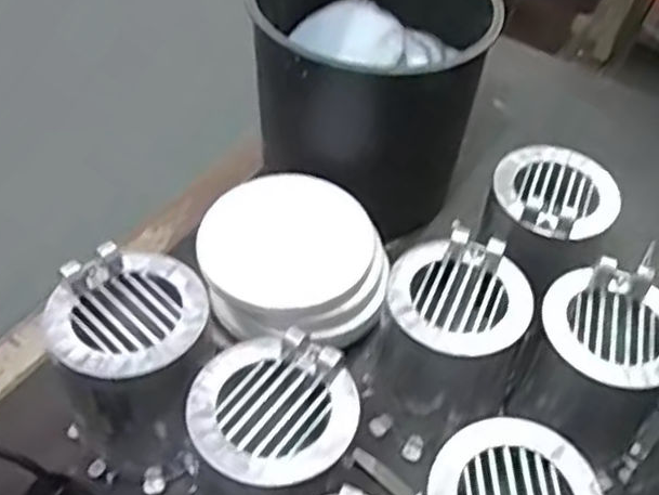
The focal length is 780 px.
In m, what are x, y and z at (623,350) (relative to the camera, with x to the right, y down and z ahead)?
(0.172, 0.060, 0.446)

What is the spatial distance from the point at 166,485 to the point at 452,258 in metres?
0.226

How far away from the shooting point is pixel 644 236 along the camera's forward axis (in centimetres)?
66.8

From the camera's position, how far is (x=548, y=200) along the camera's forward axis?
0.523 meters

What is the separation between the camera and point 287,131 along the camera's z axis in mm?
598

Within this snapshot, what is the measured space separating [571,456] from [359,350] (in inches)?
7.80

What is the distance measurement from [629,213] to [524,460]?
1.188ft

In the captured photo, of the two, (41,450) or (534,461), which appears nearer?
(534,461)

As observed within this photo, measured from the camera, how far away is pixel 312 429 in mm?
402

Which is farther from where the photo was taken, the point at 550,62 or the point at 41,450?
the point at 550,62

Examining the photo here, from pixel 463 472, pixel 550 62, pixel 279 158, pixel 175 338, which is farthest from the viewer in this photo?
pixel 550 62

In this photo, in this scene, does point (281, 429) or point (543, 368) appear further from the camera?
point (543, 368)

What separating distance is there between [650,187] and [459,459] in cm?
42.7

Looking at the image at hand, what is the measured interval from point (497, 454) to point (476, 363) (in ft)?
0.236

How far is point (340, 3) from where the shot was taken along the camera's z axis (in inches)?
25.47

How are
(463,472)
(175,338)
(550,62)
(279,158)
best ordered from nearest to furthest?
1. (463,472)
2. (175,338)
3. (279,158)
4. (550,62)

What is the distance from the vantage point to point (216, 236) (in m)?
0.552

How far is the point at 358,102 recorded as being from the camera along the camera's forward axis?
1.783ft

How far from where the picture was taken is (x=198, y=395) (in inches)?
16.09

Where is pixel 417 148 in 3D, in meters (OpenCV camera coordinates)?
(0.067, -0.075, 0.594)

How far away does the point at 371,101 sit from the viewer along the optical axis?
1.779 feet

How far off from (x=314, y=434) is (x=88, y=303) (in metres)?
0.153

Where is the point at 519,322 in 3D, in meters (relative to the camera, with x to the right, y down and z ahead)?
(0.113, 0.044, 0.457)
